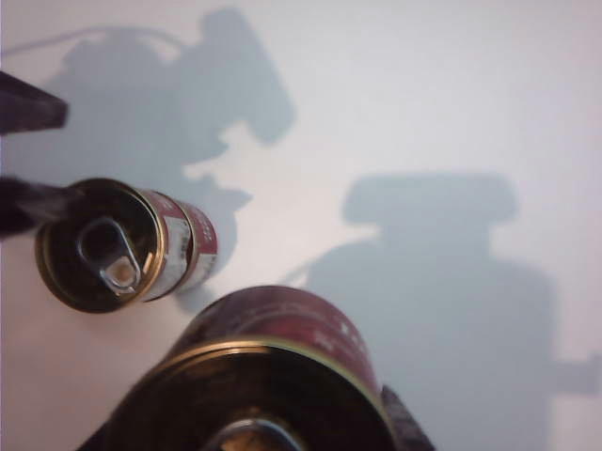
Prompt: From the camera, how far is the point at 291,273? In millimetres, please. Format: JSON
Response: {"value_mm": 239}

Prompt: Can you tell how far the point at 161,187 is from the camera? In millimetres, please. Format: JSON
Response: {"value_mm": 250}

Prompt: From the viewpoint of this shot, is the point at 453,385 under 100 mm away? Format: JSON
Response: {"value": false}

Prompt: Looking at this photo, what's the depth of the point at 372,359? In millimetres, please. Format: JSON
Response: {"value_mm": 232}

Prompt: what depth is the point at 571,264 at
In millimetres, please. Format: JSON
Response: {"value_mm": 224}

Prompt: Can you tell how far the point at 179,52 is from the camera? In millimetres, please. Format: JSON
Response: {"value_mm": 252}

